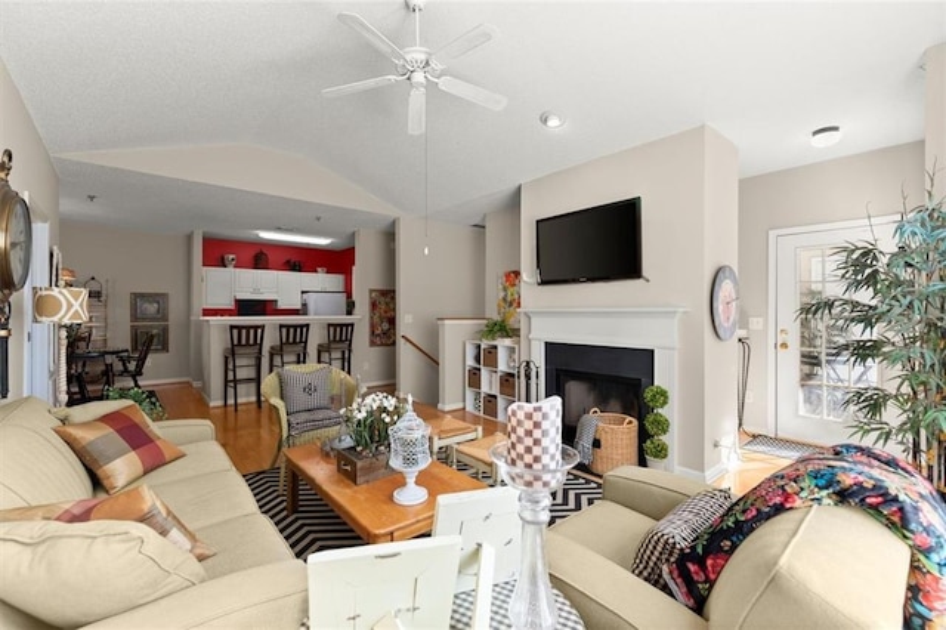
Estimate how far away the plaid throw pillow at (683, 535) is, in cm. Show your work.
Edges: (714, 488), (646, 582)
Actual size ≈ 31.7 cm
Apparent size = √((714 - 646)² + (582 - 488)²) = 116 px
Focal length ≈ 430 px
Distance from the camera = focal length × actual size / apparent size = 430 × 31.7 / 116 = 117.5 cm
